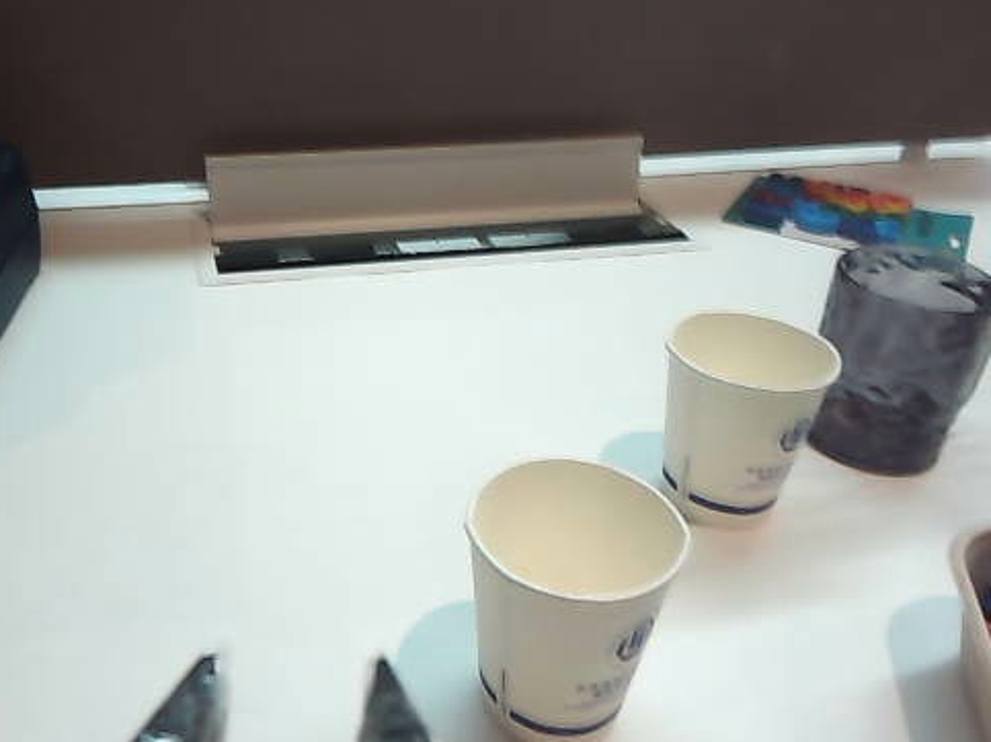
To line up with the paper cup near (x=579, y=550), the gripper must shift right.
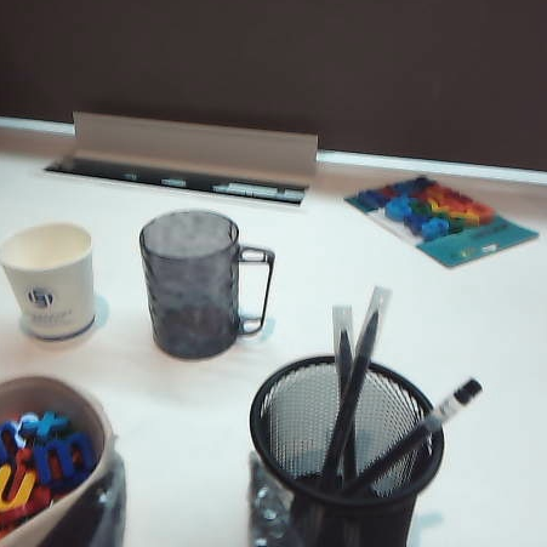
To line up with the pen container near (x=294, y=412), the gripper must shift right.
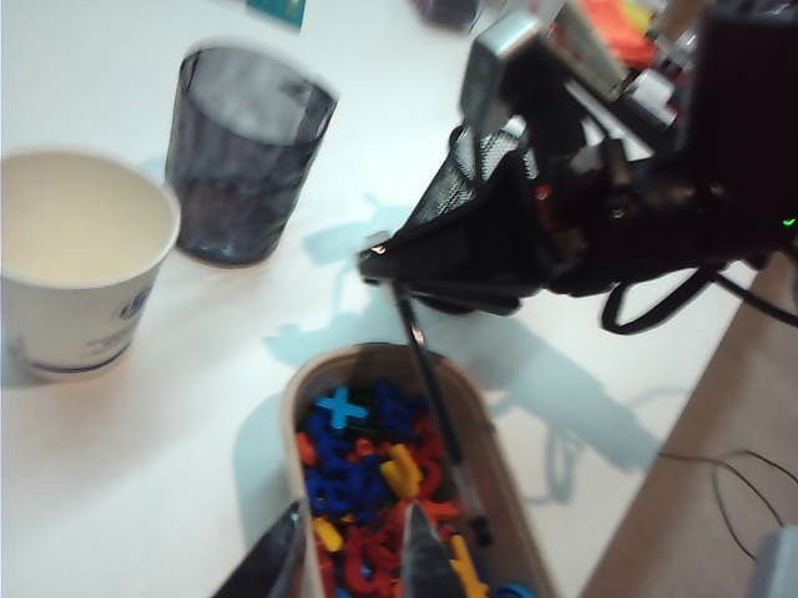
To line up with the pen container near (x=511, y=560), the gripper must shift right.
